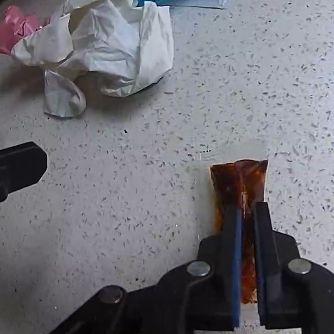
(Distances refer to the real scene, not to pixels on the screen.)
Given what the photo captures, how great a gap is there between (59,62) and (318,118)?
165mm

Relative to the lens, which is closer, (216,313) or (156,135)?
(216,313)

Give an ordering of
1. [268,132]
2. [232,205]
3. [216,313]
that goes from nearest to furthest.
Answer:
[216,313], [232,205], [268,132]

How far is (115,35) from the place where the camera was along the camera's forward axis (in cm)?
14.2

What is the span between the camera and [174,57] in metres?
0.165

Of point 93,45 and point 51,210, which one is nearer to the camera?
point 93,45

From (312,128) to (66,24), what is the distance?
6.52 inches

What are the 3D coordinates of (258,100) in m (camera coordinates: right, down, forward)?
(0.047, -0.035, 0.141)

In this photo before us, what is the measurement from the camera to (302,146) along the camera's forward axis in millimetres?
128

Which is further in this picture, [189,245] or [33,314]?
[33,314]

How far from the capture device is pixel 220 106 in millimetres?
148

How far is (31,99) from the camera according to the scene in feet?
0.686

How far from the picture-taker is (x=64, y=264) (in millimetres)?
167

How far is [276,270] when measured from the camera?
0.070 metres

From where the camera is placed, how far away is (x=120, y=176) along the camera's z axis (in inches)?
6.36

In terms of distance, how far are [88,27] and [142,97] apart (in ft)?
0.190

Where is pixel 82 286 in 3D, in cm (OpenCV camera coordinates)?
(-5.6, 7.3, 15.9)

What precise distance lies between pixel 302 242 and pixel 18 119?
0.722 ft

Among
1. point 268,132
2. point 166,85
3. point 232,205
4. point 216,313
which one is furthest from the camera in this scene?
point 166,85

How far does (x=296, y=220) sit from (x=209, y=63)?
0.329ft

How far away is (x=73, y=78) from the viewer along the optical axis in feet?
0.589

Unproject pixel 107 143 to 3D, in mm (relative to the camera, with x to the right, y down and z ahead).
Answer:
(-37, -13, 170)
